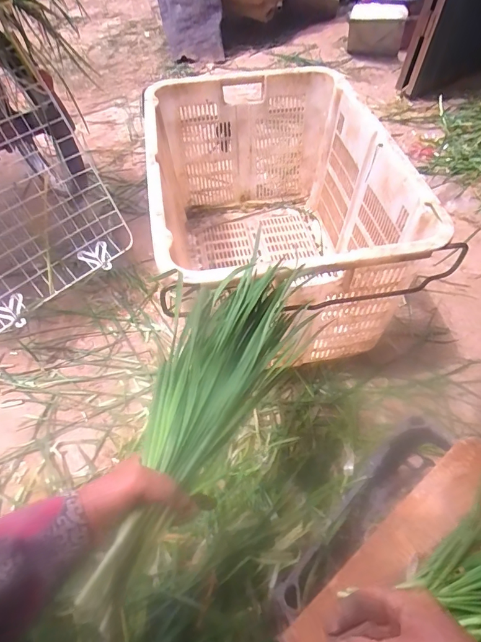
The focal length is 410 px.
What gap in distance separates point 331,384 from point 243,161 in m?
0.724

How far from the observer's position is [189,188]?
1269 mm

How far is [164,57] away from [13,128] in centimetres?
164.0

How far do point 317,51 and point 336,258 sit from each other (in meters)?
1.984

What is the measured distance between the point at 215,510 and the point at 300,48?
2.248 m

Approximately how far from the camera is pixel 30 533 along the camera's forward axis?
0.356 m

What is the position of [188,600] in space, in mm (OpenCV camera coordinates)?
(-73, 389, 577)

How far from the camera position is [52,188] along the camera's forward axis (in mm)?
927

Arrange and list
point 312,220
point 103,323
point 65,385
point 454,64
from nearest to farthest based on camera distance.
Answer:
point 65,385 < point 103,323 < point 312,220 < point 454,64

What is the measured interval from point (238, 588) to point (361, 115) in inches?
37.15

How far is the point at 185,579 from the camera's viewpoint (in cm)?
60.5

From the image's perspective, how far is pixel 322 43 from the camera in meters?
2.197

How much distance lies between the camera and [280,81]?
107.1cm

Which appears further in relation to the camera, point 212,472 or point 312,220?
point 312,220

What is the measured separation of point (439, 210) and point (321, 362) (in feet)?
1.343

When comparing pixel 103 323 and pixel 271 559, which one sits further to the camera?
pixel 103 323

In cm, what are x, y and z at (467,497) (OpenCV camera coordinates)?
(27.6, 21.4, 50.5)

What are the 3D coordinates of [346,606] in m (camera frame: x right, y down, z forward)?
(0.085, 0.229, 0.333)

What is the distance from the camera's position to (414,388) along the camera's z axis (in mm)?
938

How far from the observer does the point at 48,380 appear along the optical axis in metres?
0.943

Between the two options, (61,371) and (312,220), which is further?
(312,220)

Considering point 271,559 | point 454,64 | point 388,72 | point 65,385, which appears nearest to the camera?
point 271,559

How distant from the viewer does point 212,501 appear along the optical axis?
0.722m
